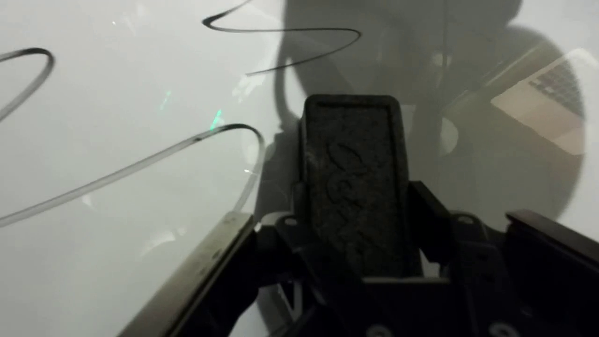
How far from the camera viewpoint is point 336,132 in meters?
0.17

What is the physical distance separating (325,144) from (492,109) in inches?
6.36

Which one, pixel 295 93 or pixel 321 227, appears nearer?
pixel 321 227

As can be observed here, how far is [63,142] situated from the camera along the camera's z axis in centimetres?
17.6

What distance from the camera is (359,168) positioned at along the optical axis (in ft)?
0.52

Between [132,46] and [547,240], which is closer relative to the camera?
[547,240]

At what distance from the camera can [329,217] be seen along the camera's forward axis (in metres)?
0.15

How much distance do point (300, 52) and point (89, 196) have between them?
149mm

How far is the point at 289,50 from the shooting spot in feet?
0.74

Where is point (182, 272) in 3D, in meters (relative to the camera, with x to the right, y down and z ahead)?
(-0.033, 0.029, 0.096)

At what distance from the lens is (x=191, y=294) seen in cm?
8.7

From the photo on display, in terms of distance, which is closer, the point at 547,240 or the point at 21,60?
the point at 547,240

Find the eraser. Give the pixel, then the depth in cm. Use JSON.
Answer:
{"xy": [355, 187], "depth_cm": 15.4}

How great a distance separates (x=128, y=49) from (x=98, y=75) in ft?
0.07

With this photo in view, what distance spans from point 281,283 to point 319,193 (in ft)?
0.14

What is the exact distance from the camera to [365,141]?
0.17 m

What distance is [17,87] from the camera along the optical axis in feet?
0.59

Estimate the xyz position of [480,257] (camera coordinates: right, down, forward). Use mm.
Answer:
(52, 25, 98)
